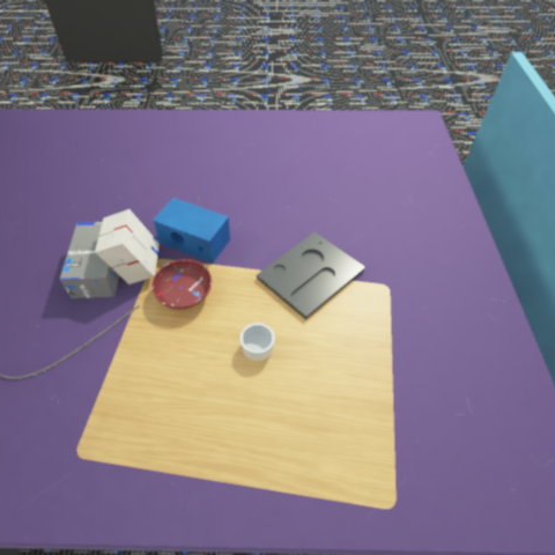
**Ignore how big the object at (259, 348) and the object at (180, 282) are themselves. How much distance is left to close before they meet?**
Approx. 8 centimeters.

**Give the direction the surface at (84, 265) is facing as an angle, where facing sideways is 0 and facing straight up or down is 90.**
Approx. 90 deg.

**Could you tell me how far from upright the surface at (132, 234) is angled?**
Approx. 21 deg.

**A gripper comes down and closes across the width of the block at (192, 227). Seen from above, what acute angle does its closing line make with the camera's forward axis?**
Approx. 25 deg.

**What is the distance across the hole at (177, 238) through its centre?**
Approx. 3 centimeters.

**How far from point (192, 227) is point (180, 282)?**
Approx. 9 centimeters.

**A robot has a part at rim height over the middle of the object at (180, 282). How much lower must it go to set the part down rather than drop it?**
Approx. 2 centimeters.

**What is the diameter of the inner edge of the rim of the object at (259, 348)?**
Approx. 4 centimeters.

